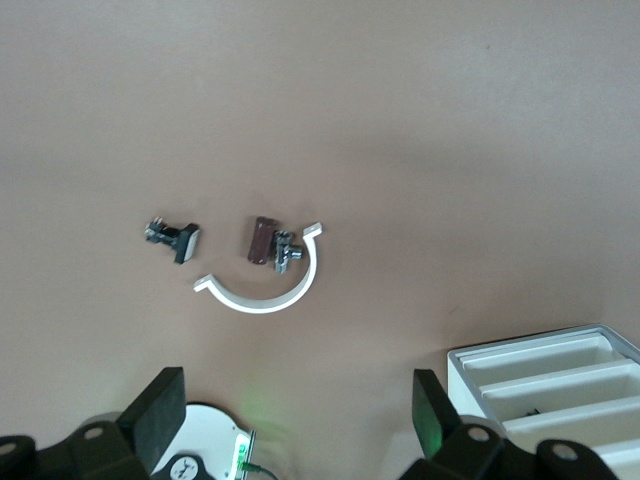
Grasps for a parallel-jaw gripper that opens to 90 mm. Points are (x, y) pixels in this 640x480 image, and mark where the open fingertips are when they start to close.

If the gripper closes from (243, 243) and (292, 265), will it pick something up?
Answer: Yes

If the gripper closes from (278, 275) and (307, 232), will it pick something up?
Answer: No

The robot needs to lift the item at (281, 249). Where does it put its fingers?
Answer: [[254, 217], [289, 267]]

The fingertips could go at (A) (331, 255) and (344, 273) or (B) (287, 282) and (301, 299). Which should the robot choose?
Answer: B

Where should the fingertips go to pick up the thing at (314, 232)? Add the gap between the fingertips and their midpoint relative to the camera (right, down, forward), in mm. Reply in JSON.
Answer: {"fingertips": [[280, 281], [288, 312]], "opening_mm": 56, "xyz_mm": [-58, 79, 581]}

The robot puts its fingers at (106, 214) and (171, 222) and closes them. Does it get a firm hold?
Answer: No

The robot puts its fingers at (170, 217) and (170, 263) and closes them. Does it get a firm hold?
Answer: Yes

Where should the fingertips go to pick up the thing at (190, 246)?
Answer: [[141, 236], [203, 242]]

